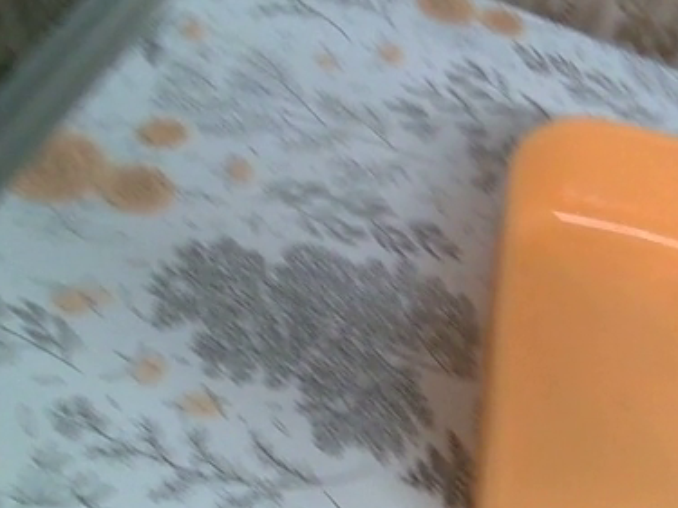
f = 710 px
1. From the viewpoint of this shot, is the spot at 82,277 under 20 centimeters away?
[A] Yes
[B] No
[B]
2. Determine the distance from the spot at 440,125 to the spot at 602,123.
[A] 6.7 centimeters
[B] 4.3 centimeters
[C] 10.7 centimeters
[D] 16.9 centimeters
[C]
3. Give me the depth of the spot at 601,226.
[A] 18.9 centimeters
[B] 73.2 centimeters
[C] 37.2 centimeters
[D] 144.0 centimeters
[C]
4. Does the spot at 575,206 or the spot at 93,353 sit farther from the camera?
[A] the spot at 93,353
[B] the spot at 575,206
[B]
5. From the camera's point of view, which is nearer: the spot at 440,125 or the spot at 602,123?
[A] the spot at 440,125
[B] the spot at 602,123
[B]
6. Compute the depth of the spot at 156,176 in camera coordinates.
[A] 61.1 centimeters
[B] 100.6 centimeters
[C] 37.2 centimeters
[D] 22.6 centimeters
[C]
